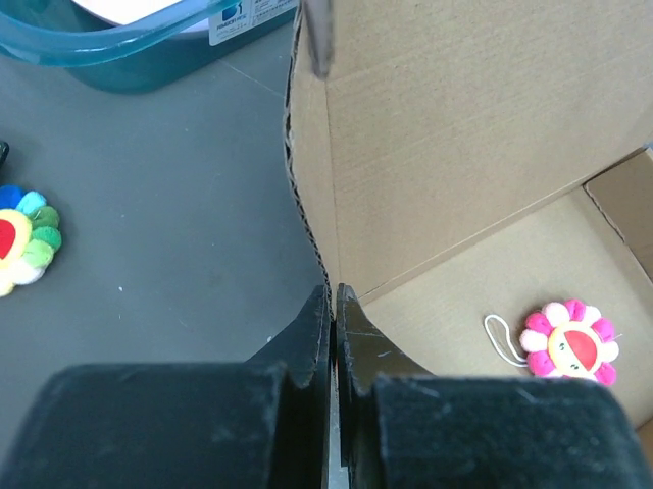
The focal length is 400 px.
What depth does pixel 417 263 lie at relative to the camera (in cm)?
24.9

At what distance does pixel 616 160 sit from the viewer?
29.8 centimetres

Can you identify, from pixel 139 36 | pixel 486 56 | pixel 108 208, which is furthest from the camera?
pixel 108 208

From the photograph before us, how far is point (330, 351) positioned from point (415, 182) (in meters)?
0.099

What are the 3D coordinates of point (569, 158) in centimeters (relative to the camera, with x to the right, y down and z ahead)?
(14.2, -5.2, 23.5)

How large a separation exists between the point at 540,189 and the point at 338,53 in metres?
0.206

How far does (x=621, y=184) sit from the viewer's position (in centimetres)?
31.3

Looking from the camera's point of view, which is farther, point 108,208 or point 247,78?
point 247,78

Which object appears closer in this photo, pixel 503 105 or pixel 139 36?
pixel 503 105

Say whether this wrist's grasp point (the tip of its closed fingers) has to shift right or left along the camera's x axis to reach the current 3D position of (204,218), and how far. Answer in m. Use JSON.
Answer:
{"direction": "left", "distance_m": 0.093}

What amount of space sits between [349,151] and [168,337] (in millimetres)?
199

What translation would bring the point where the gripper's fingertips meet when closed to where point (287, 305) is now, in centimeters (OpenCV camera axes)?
(-3.2, 2.3, 13.3)

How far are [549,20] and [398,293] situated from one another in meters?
0.196

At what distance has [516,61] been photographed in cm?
13.9

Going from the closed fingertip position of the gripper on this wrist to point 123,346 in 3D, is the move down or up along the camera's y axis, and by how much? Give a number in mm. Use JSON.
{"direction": "down", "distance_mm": 48}

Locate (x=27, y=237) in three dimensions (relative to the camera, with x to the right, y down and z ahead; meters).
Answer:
(-0.192, -0.005, 0.248)

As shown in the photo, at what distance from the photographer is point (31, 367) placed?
0.249m

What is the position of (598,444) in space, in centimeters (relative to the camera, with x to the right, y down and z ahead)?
(2.0, 1.5, 3.0)

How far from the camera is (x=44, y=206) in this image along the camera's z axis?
0.851 ft

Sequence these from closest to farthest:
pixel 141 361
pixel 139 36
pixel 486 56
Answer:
pixel 486 56
pixel 139 36
pixel 141 361

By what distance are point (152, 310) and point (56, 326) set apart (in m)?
0.060

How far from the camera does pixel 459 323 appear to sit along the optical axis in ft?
0.966

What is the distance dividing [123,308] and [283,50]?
0.778 ft

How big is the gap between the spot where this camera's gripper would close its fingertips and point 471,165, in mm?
90

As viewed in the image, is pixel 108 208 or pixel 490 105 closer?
pixel 490 105

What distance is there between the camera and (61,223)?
0.273 meters

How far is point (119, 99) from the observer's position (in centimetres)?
30.1
